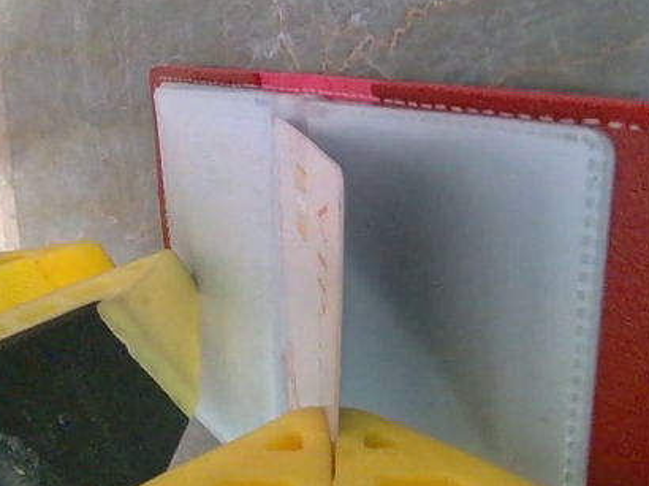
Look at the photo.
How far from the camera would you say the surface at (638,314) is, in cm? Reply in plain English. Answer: The surface at (638,314) lies at roughly 7.0 cm from the camera.
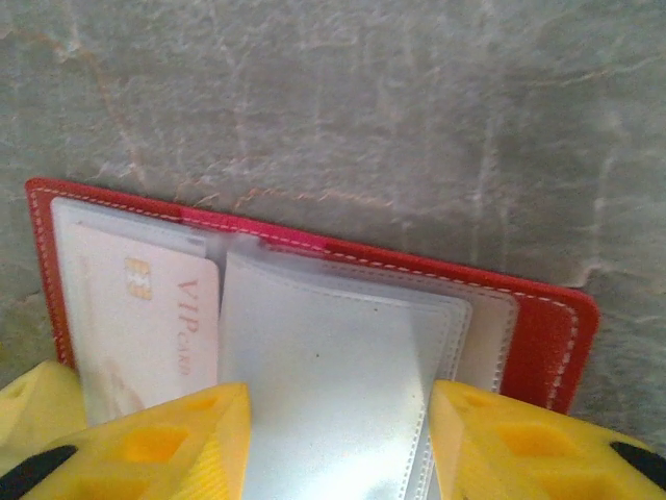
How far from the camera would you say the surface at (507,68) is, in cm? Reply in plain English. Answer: The surface at (507,68) lies at roughly 7.5 cm from the camera.
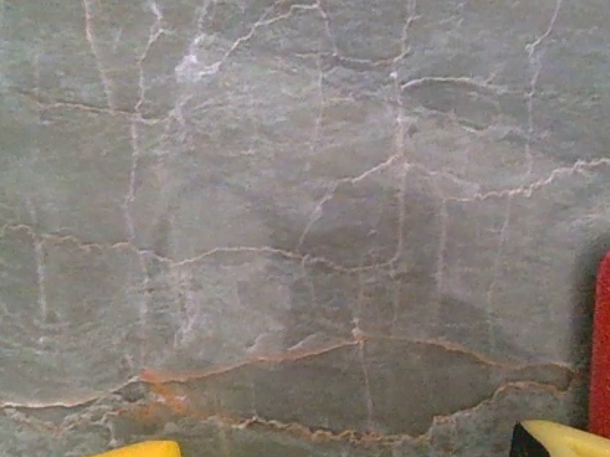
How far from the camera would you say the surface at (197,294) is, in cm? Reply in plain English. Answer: The surface at (197,294) lies at roughly 10.0 cm from the camera.
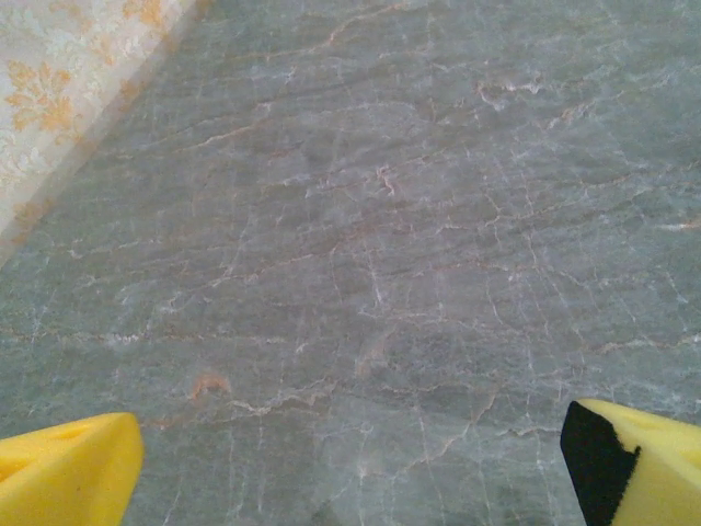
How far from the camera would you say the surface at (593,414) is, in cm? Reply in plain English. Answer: The surface at (593,414) lies at roughly 8.2 cm from the camera.
